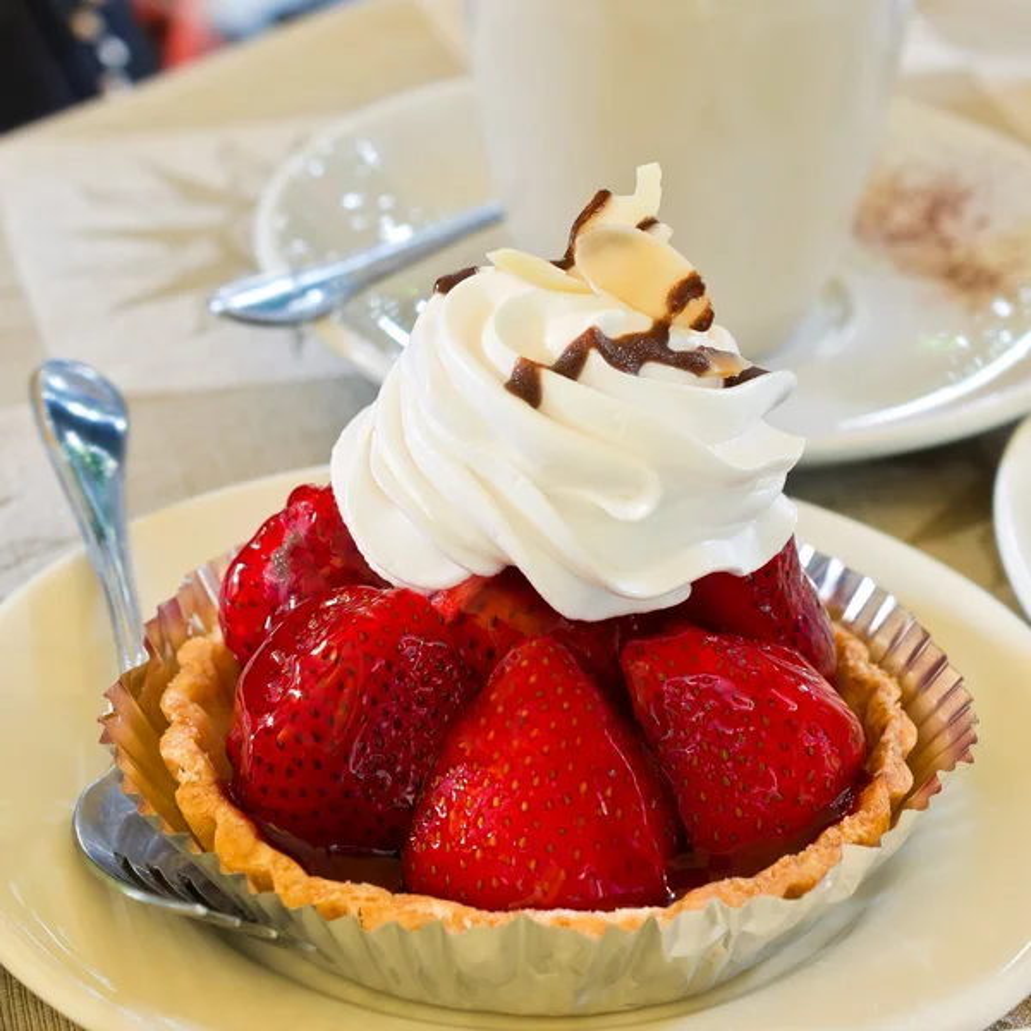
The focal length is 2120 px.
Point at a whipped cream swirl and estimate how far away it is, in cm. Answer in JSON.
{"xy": [573, 430], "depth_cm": 26.5}
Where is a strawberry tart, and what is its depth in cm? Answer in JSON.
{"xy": [542, 626], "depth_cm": 27.3}
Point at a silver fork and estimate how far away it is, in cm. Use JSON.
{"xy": [102, 524], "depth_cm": 31.9}
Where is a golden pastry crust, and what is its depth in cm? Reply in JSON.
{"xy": [377, 904], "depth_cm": 24.7}
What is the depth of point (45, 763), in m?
0.277
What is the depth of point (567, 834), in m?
0.249
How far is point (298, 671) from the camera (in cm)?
26.0
